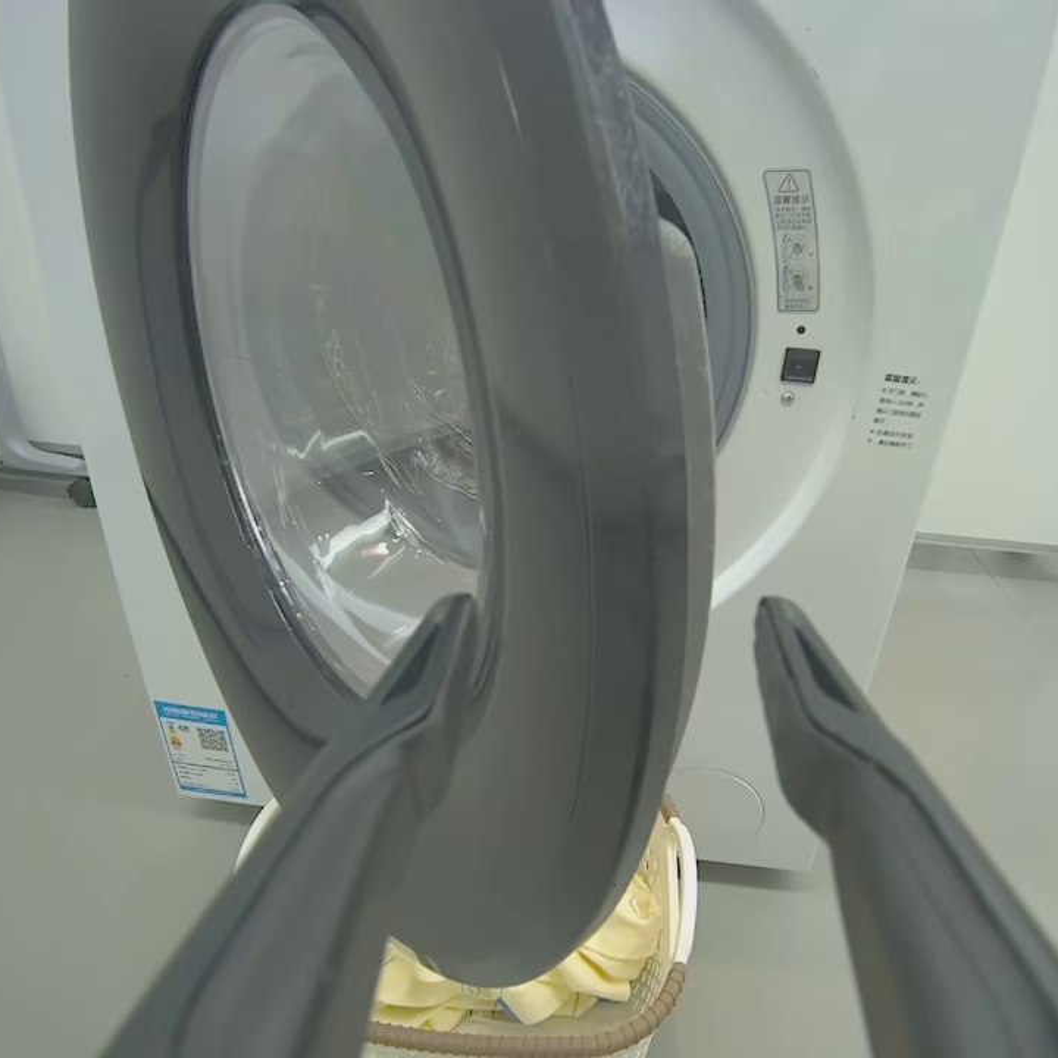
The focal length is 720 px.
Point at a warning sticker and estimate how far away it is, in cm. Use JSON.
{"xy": [786, 181], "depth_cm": 40.9}
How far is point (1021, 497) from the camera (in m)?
1.172
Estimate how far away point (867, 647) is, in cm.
51.8
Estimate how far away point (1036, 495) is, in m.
1.171
